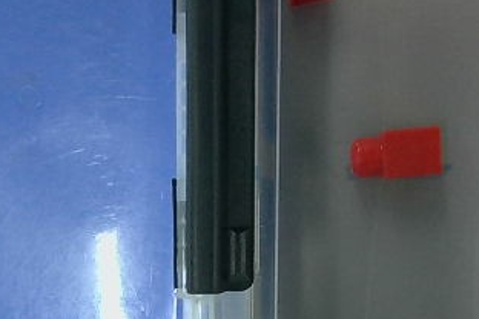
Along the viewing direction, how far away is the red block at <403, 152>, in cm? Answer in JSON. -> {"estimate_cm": 46.4}
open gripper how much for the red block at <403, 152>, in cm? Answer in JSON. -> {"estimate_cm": 3.1}
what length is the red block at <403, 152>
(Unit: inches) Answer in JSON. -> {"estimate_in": 2.3}
